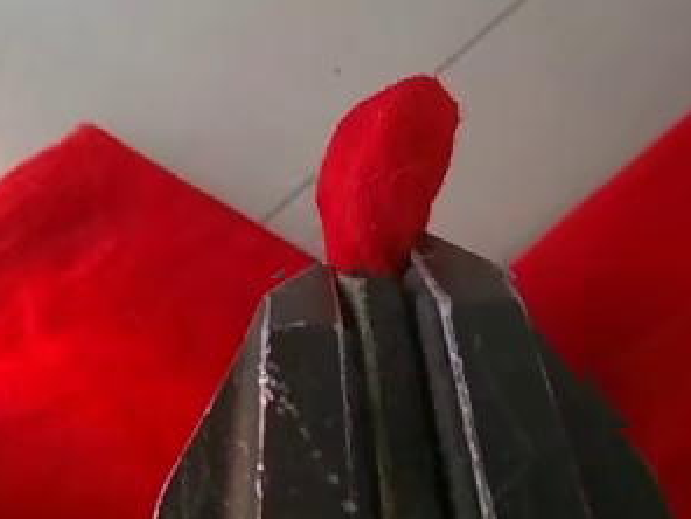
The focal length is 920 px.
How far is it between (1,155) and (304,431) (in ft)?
0.44

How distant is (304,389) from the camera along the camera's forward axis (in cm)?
6.6

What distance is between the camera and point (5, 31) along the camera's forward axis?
0.645ft

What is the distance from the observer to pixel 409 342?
0.07 metres

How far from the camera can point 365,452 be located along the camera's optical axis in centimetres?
6.3

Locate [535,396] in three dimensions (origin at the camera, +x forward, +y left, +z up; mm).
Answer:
(66, -13, -10)

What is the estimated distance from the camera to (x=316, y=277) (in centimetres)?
8.3

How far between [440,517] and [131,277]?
9.9cm

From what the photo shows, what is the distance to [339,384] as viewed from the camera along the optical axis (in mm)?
66

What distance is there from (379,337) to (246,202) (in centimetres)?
9.6

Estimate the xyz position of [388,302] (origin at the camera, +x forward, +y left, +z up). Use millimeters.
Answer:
(77, -3, -4)

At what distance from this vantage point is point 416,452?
0.214 ft

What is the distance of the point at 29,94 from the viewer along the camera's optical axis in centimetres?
18.5

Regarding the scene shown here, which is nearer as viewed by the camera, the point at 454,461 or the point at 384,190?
the point at 454,461

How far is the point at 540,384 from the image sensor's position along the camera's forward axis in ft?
0.22

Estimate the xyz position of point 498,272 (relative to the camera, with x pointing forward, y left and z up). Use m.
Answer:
(0.082, -0.013, -0.001)

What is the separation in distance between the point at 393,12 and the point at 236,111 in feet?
0.13

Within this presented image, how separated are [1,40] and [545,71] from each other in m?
0.12
